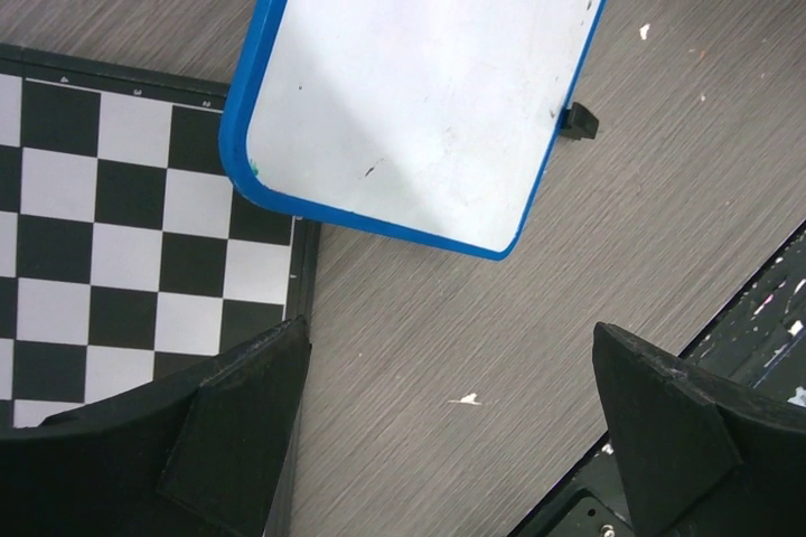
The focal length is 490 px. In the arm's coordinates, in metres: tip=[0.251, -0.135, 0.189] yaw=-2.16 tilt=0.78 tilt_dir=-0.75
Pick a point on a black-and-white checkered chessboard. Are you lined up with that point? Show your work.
Black-and-white checkered chessboard: at (136, 260)
Spot straight below the gripper: (411, 270)
Error right in the image ≈ -0.159 m
Error up in the image ≈ 0.011 m
Image right, in the arm's axes = (cos(yaw), sin(yaw)) = (cos(-2.16), sin(-2.16)) = (-0.556, -0.831)
Image up, in the arm's axes = (-sin(yaw), cos(yaw)) = (0.831, -0.556)
Move = error right * image right + error up * image up = -0.159 * (-0.556, -0.831) + 0.011 * (0.831, -0.556) = (0.098, 0.126) m
Target = tip + move = (0.251, -0.135) + (0.098, 0.126) = (0.349, -0.009) m
Length of the move = sqrt(0.098^2 + 0.126^2) = 0.160 m
Lined up (within 0.02 m)? 0.160 >= 0.02, so no
